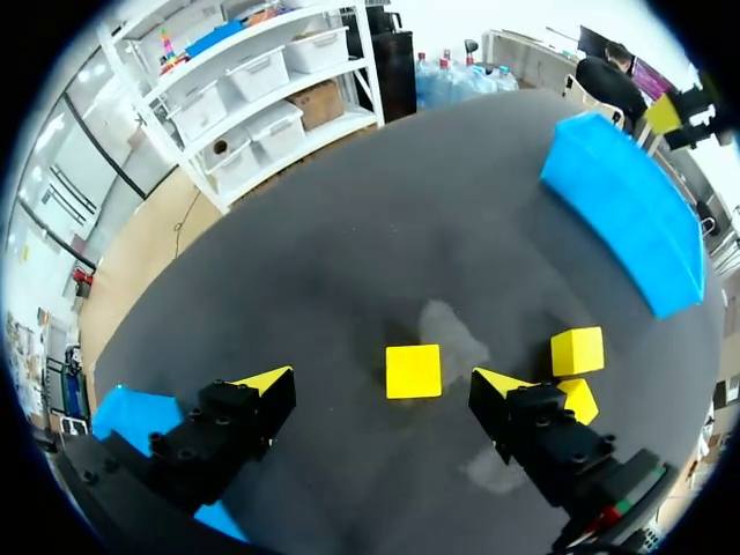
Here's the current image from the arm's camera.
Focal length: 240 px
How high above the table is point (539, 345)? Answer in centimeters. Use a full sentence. Point (539, 345) is 0.0 cm above the table.
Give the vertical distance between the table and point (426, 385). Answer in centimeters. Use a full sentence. Measured up from the table, point (426, 385) is at 2.9 cm.
